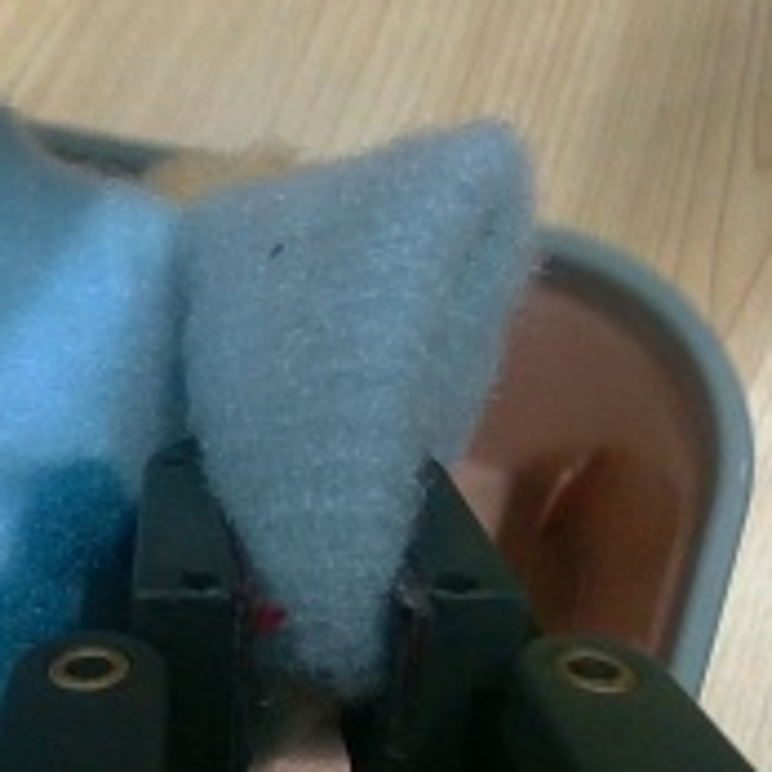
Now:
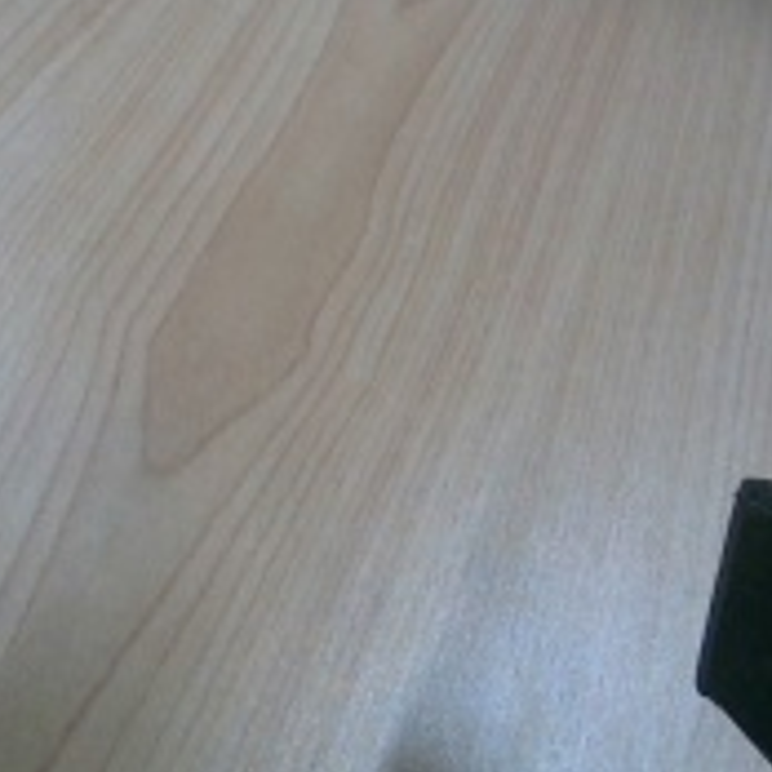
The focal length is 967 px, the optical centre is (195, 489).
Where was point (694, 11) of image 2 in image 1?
out of view
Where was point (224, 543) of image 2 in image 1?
out of view
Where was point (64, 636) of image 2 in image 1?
out of view
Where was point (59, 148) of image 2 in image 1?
out of view
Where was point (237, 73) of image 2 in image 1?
out of view
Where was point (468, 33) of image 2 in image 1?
out of view
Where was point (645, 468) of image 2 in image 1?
out of view
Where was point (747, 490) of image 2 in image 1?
on the gripper
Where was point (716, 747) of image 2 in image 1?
out of view
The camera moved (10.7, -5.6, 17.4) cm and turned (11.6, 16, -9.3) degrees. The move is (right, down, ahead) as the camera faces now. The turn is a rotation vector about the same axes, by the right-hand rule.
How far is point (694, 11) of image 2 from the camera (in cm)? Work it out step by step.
Same point in image 1: out of view, so can't triangulate
Estimated depth ≈ 21.2 cm
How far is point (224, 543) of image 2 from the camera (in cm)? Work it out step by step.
Same point in image 1: out of view, so can't triangulate
Estimated depth ≈ 13.4 cm
